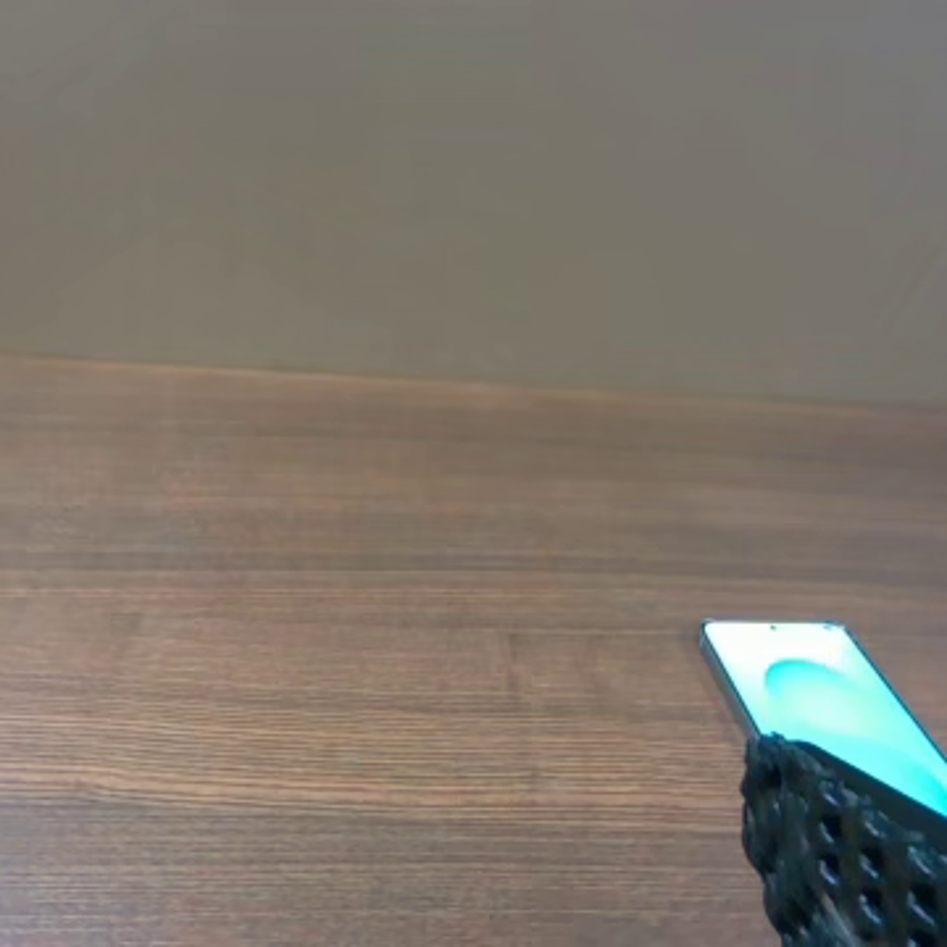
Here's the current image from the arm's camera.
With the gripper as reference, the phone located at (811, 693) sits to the right.
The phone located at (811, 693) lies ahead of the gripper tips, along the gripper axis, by 20.7 centimeters.
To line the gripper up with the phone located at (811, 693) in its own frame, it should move 18.6 centimeters right and 16.5 centimeters down.
